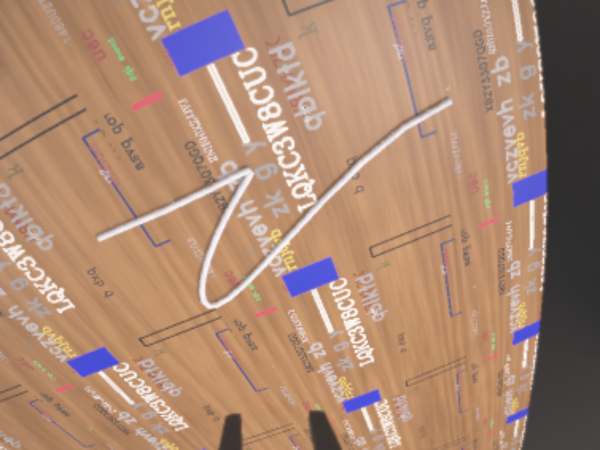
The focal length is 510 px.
Input: Report the distance the surface at <280, 438> lies ahead of the fingertips along the gripper's heading. A rough figure will do. Don't use digits.
Output: Twenty-two centimetres.
Input: Is the gripper pointing at the surface at <403, 197> tightly enough, meaning within 5 centimetres?
Output: Nope.
Input: Give the two-axis move, ignoring depth, that centers the gripper on the surface at <280, 438>. A rough figure will do. Don't use digits.
Output: Four centimetres to the right / twenty-five centimetres down.
Input: Along the gripper's pointing direction, how far is the fingertip plane from the surface at <403, 197>? A rough figure will do. Don't use digits.
Output: Eighteen centimetres.
